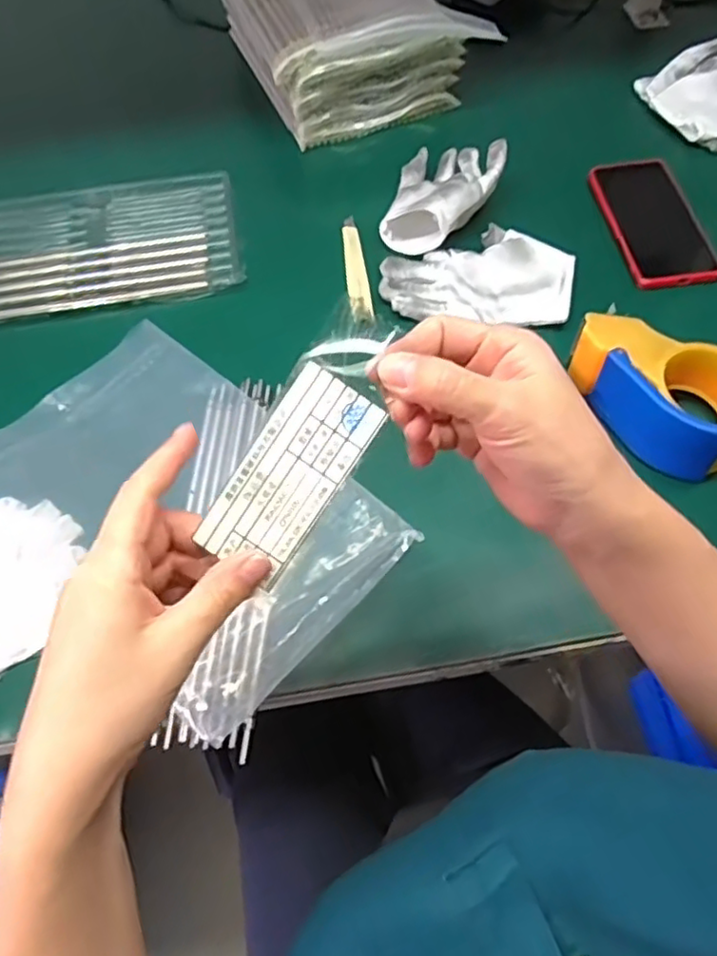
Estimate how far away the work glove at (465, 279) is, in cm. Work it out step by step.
Edge pixels: (380, 267), (574, 276)
Real size across the line of sight ≈ 17.3 cm
Apparent size = √((574 - 380)² + (276 - 267)²) = 194 px
Focal length ≈ 660 px
Distance = focal length · real size / apparent size = 660 · 17.3 / 194 = 58.9 cm
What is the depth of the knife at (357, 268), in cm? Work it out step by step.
Edge pixels: (346, 218), (363, 320)
Real size across the line of sight ≈ 9.6 cm
Apparent size = √((363 - 346)² + (320 - 218)²) = 103 px
Distance = focal length · real size / apparent size = 660 · 9.6 / 103 = 61.5 cm
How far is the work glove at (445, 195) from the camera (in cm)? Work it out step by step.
Edge pixels: (503, 139), (395, 253)
Real size across the line of sight ≈ 14.8 cm
Apparent size = √((503 - 395)² + (253 - 139)²) = 157 px
Distance = focal length · real size / apparent size = 660 · 14.8 / 157 = 62.2 cm
